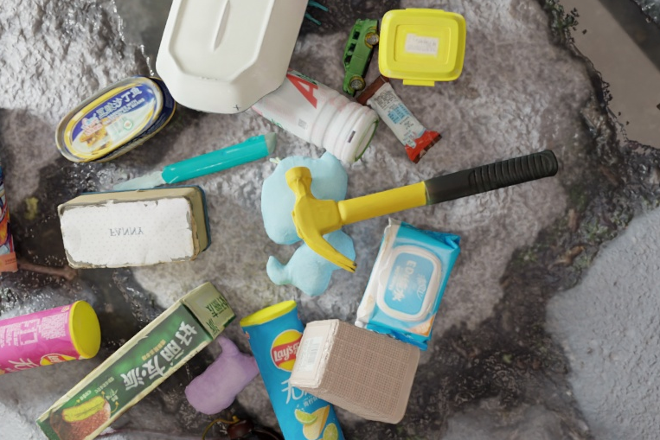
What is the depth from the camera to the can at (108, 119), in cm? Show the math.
Edges: (60, 153), (167, 89)
Real span across the view ≈ 15.0 cm
Apparent span = √((167 − 60)² + (153 − 89)²) = 125 px
Focal length ≈ 790 px
Depth = focal length × real span ÷ apparent span = 790 × 15.0 ÷ 125 = 94.8 cm
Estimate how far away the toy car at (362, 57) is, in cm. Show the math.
Edges: (373, 19), (350, 96)
Real span across the view ≈ 9.2 cm
Apparent span = √((373 − 350)² + (96 − 19)²) = 80 px
Depth = focal length × real span ÷ apparent span = 790 × 9.2 ÷ 80 = 90.8 cm
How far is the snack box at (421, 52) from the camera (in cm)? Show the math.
Edges: (378, 47), (465, 47)
Real span across the view ≈ 9.7 cm
Apparent span = 465 − 378 = 87 px
Depth = focal length × real span ÷ apparent span = 790 × 9.7 ÷ 87 = 88.1 cm
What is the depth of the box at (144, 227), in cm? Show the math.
Edges: (61, 234), (208, 222)
Real span across the view ≈ 17.8 cm
Apparent span = √((208 − 61)² + (234 − 222)²) = 147 px
Depth = focal length × real span ÷ apparent span = 790 × 17.8 ÷ 147 = 95.7 cm
